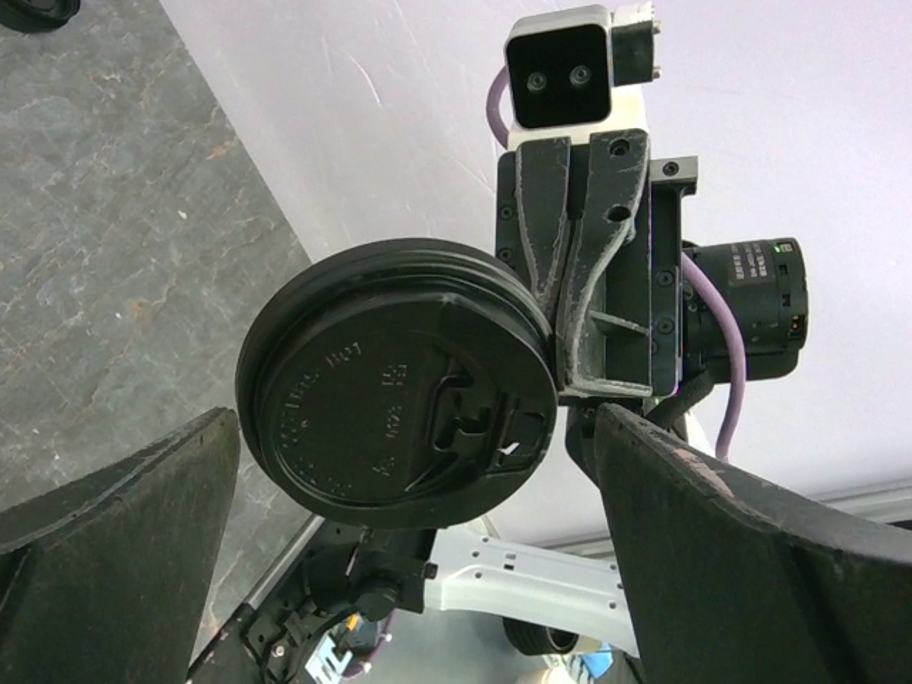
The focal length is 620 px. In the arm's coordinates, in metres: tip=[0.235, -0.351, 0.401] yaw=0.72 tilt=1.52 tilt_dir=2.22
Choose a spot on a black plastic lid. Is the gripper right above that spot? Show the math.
Black plastic lid: pixel (396, 385)
Where the gripper would land: (338, 449)
Offset right in the picture ≈ -0.001 m
Offset up in the picture ≈ 0.011 m
Picture right, in the arm's axes = (cos(yaw), sin(yaw)) = (cos(0.72), sin(0.72)) = (0.752, 0.659)
Picture up, in the arm's axes = (-sin(yaw), cos(yaw)) = (-0.659, 0.752)
Move = offset right · picture right + offset up · picture up = -0.001 · (0.752, 0.659) + 0.011 · (-0.659, 0.752) = (-0.008, 0.008) m
Goal = tip + move = (0.235, -0.351) + (-0.008, 0.008) = (0.227, -0.343) m
Length of the move = √((-0.008)² + 0.008²) = 0.011 m
Lined up (within 0.02 m)? 0.011 < 0.02, so yes
